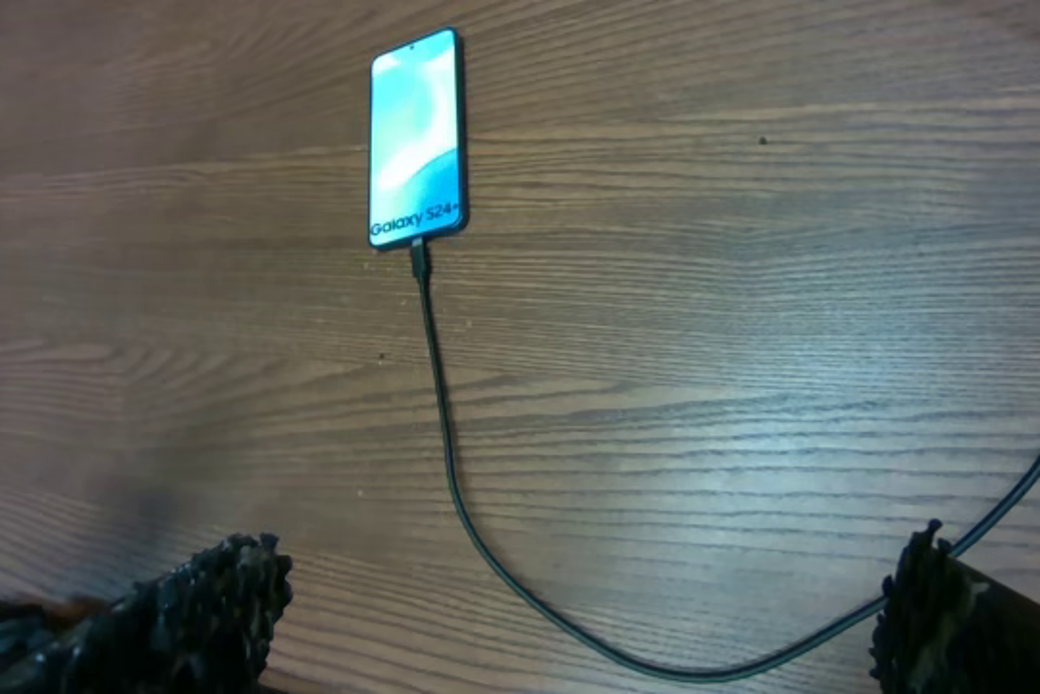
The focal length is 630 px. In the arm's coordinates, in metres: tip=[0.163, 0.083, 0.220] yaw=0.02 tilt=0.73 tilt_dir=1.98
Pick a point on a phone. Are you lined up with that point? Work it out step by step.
Phone: at (418, 201)
Where the gripper would land if it went straight down: (744, 518)
Offset right in the picture ≈ -0.204 m
Offset up in the picture ≈ 0.201 m
Picture right, in the arm's axes = (cos(yaw), sin(yaw)) = (cos(0.02), sin(0.02)) = (1.000, 0.020)
Picture up, in the arm's axes = (-sin(yaw), cos(yaw)) = (-0.020, 1.000)
Move = offset right × picture right + offset up × picture up = -0.204 × (1.000, 0.020) + 0.201 × (-0.020, 1.000) = (-0.208, 0.197) m
Goal = tip + move = (0.163, 0.083) + (-0.208, 0.197) = (-0.045, 0.280) m
Distance to move = √((-0.208)² + 0.197²) = 0.286 m
Lined up (within 0.02 m)? 0.286 ≥ 0.02, so no
